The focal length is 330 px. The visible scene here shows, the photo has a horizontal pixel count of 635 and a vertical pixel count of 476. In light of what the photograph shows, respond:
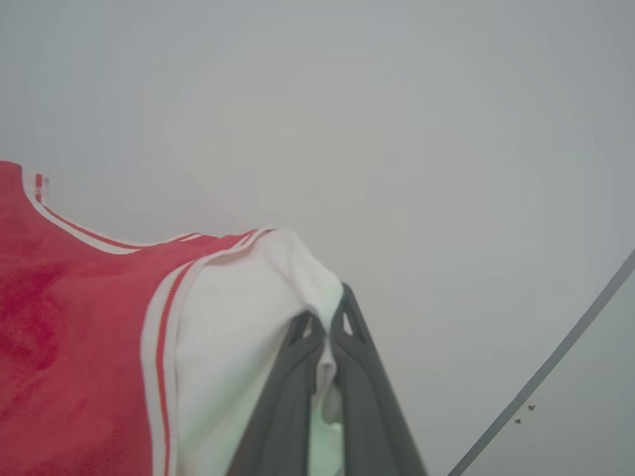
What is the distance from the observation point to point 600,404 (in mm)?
449

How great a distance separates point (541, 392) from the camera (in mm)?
462

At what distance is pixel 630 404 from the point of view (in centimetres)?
44.0

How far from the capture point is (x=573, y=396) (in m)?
0.453

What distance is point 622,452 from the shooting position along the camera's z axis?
0.479 meters

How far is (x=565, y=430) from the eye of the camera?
18.91 inches
